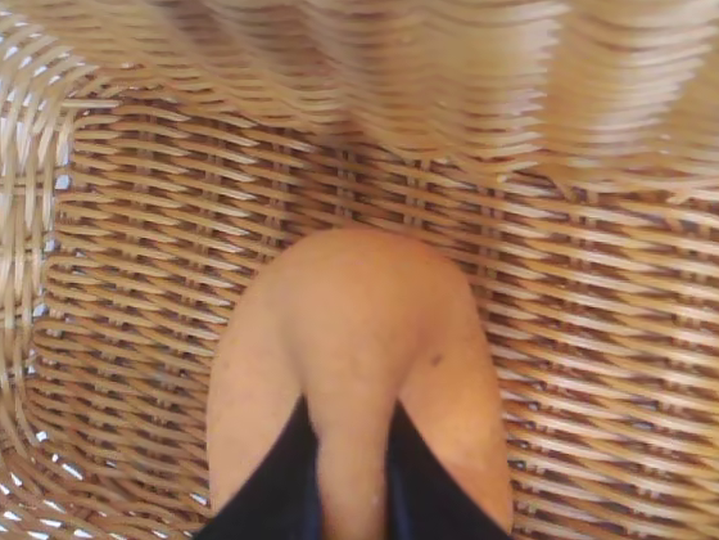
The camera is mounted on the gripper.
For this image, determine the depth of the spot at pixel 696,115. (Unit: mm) 126
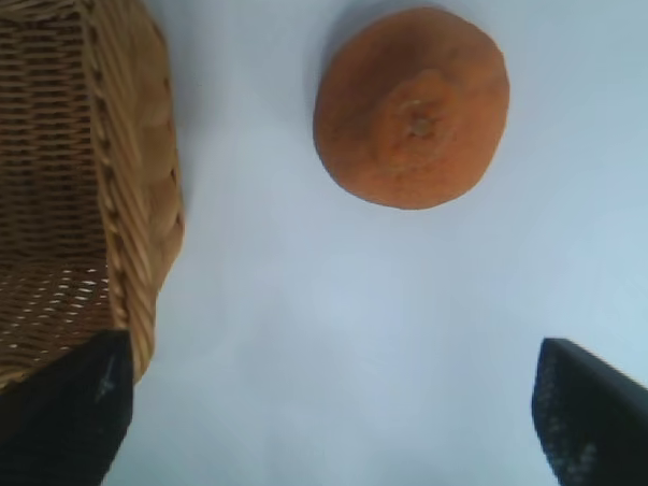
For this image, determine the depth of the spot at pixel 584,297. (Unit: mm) 267
